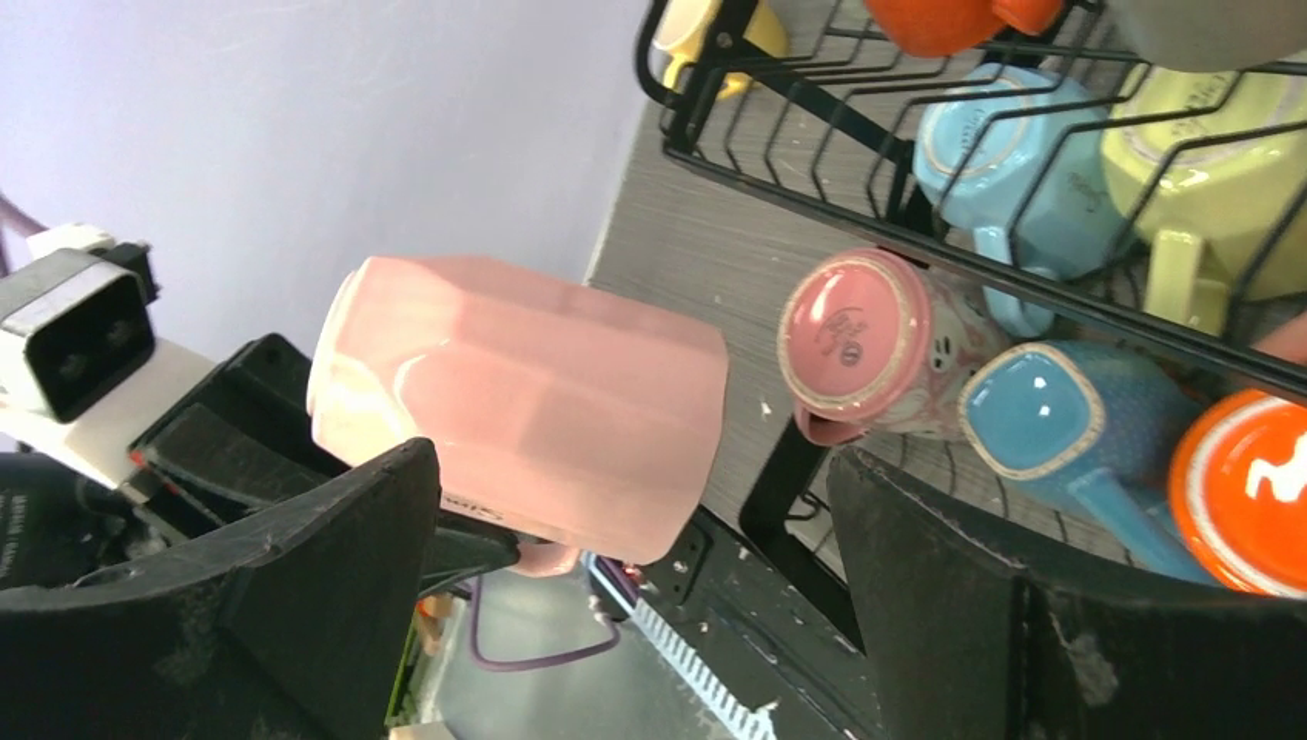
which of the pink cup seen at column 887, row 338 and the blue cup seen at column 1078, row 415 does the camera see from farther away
the pink cup
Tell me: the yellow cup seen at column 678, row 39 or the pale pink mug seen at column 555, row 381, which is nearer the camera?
the pale pink mug
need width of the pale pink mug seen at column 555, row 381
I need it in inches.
about 2.9 inches
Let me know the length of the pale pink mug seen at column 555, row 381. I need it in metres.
about 0.113 metres
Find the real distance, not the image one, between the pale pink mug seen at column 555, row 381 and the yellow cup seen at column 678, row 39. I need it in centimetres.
about 47.3 centimetres
